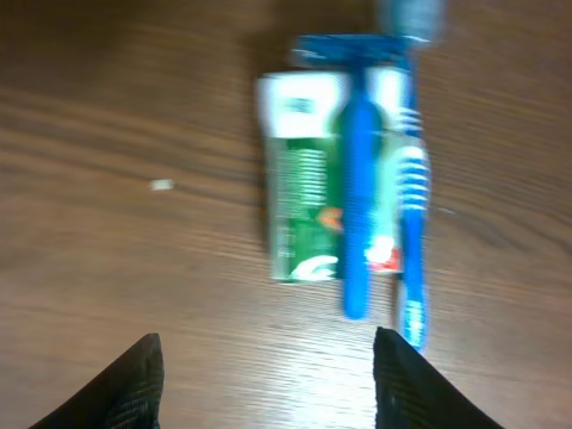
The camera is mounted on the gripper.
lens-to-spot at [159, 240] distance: 7 inches
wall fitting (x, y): no wall fitting visible
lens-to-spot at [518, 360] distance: 9 inches
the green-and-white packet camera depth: 6 inches
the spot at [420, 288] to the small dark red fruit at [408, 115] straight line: not in frame
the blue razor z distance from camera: 6 inches
